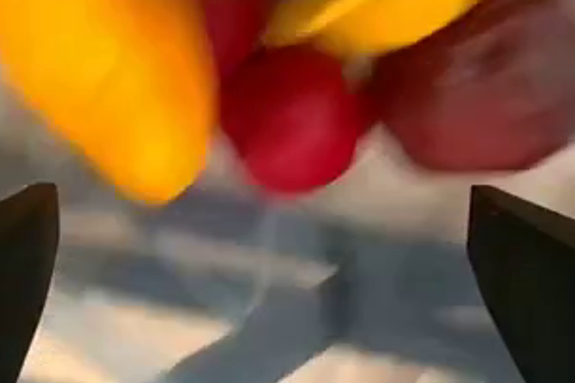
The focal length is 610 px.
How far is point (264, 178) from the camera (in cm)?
23.0
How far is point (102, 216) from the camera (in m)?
0.339
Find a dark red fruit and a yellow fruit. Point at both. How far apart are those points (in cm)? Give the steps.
Dark red fruit: pixel (295, 114), depth ≈ 22.1 cm
Yellow fruit: pixel (366, 16), depth ≈ 19.6 cm
Gap across the image ≈ 3.7 cm
Depth gap = 22.1 - 19.6 = 2.5 cm
Distance = √(gap across the image² + depth gap²) = √(3.7² + 2.5²) = 4.5 cm
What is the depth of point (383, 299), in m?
0.333
